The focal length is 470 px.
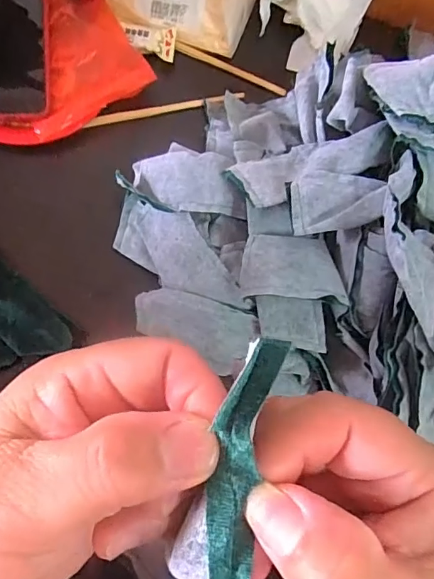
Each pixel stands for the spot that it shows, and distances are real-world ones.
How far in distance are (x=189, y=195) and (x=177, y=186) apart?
1.4 centimetres

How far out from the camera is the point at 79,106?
1.411 ft

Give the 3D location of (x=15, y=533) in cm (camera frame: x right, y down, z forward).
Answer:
(-5.3, 6.4, 12.1)

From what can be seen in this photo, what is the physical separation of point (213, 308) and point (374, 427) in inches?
9.62

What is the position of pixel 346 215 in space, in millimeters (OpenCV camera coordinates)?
(90, -52, 329)

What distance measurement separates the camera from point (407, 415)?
365 mm

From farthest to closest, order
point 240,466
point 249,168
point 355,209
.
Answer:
point 249,168, point 355,209, point 240,466

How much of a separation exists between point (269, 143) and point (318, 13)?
142 millimetres

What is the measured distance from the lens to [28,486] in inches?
4.87

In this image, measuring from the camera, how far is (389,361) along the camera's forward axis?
1.165 feet

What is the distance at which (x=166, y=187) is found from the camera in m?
0.39

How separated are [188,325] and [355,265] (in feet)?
0.46

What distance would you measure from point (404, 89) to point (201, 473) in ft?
0.99

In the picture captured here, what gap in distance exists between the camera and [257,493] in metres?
0.13

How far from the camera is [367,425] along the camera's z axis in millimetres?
137

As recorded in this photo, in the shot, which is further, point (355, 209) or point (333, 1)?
point (333, 1)

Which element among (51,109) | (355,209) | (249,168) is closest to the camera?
(355,209)

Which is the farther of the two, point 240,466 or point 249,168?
point 249,168

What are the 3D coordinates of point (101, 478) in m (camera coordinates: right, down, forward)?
(-0.029, 0.048, 0.117)

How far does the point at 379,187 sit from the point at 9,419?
283 mm

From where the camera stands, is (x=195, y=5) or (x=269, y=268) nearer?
(x=269, y=268)

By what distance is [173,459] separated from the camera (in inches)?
4.95

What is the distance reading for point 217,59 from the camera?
18.42 inches
